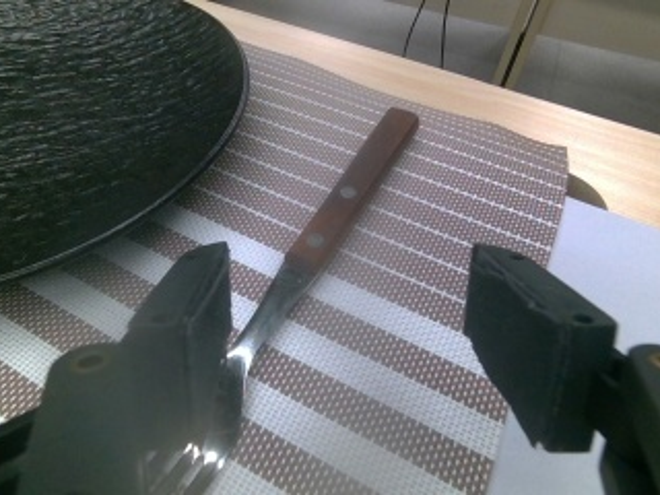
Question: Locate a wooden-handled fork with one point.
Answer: <326, 234>

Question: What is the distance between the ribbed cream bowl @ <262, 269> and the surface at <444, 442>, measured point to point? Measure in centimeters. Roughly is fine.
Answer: I can't answer that: there isn't a ribbed cream bowl in the photo.

